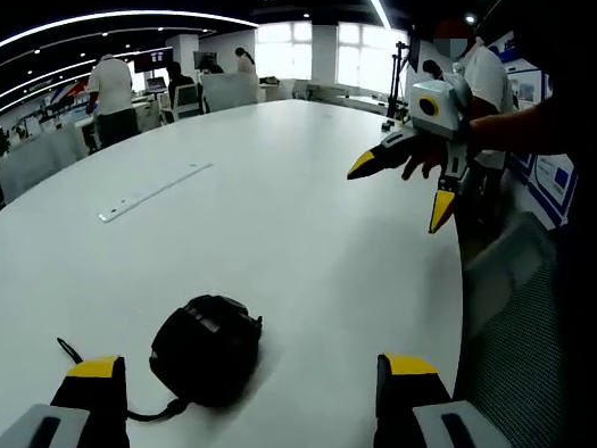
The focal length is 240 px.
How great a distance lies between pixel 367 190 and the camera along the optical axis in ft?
1.66

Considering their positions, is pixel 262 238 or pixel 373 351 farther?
pixel 262 238

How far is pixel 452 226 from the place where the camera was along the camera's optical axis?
43.4 cm

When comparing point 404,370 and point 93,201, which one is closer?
point 404,370

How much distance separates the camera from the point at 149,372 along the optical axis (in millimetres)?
164

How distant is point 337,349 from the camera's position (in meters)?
0.22

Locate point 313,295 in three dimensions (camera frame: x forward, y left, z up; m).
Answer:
(0.269, -0.018, -0.081)

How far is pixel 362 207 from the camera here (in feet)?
1.46

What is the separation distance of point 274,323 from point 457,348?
0.23 metres

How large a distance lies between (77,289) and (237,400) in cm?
26.1

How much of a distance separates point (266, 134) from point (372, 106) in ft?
8.66

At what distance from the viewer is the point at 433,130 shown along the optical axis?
0.26 m

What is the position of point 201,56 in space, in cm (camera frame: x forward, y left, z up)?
(367.2, 174.4, 339.9)

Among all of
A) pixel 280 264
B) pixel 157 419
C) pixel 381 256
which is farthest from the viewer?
pixel 381 256

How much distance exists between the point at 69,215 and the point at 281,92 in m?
5.59

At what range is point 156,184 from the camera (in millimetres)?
458

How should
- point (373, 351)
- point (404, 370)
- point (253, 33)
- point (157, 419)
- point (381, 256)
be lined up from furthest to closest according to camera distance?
1. point (253, 33)
2. point (381, 256)
3. point (373, 351)
4. point (157, 419)
5. point (404, 370)

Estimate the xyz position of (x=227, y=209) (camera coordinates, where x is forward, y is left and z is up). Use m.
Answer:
(0.394, 0.118, 0.025)

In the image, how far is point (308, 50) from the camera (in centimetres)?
463.2

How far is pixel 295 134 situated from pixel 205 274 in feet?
2.19

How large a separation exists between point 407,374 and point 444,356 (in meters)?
0.20

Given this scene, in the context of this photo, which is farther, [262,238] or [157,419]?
[262,238]

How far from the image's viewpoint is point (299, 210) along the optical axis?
410 mm
